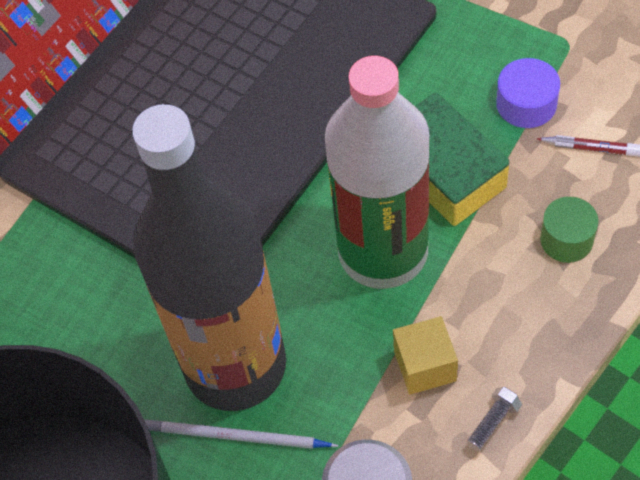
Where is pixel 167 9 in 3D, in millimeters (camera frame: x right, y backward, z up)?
(-130, -1079, 196)

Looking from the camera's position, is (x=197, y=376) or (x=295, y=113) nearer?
(x=197, y=376)

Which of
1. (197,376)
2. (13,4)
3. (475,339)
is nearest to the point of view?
(197,376)

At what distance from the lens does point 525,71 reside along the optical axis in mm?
1000

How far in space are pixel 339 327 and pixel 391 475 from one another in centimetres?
21.1

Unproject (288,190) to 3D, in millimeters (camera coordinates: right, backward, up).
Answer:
(-24, -982, 38)

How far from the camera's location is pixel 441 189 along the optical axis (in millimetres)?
943

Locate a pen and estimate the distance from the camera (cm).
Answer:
(236,434), 89.1 cm

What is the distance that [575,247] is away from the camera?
92.9 centimetres

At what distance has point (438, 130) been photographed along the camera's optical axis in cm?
96.8

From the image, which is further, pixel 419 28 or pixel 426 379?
pixel 419 28

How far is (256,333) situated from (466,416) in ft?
0.568

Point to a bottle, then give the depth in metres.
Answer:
(205, 271), 0.738 metres

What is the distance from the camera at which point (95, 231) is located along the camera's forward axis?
3.209ft

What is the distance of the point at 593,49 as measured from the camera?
1.045m

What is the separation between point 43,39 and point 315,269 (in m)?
0.292

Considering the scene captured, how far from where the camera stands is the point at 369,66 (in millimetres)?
780

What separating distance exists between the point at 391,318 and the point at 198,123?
0.229 m

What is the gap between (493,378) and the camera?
90.8 cm
